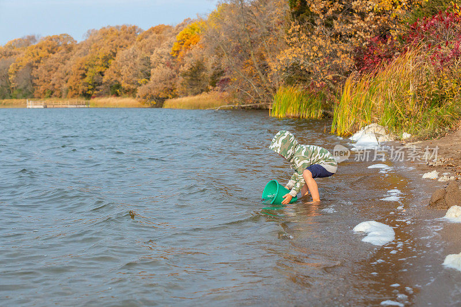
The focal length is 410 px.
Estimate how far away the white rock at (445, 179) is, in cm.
607.0
